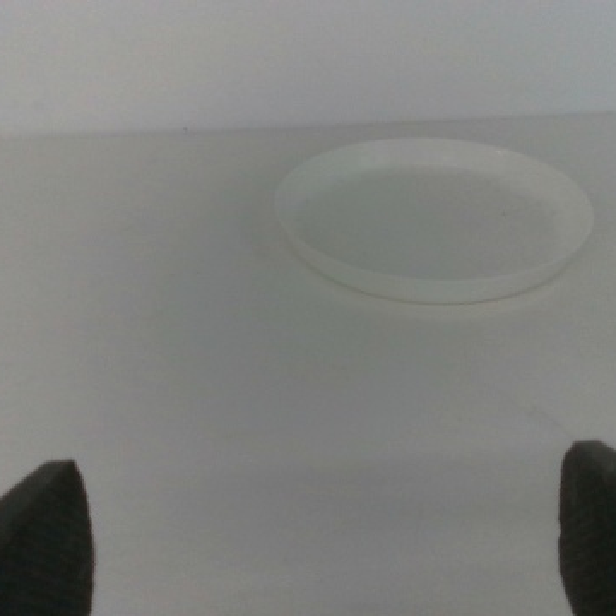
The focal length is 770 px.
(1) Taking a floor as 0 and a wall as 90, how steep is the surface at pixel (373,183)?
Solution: about 4 degrees
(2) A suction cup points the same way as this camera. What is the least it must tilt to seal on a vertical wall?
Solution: about 34 degrees
